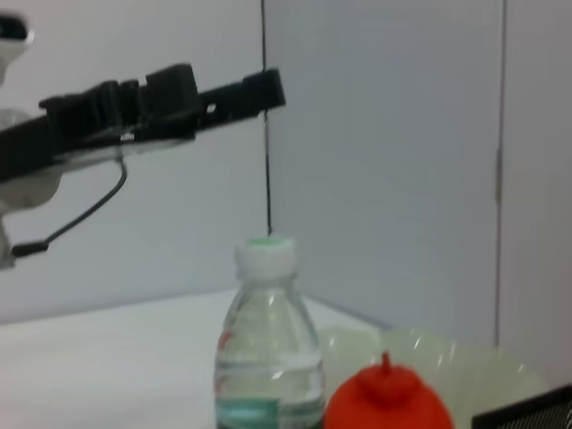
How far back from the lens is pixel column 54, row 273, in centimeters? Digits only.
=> 83.6
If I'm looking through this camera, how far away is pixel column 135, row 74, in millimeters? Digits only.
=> 847
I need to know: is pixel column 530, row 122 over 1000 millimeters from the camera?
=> nope
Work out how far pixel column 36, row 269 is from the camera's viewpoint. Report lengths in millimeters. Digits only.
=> 825
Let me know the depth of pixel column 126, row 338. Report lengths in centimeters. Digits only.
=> 75.2
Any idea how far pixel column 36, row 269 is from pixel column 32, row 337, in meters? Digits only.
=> 0.099
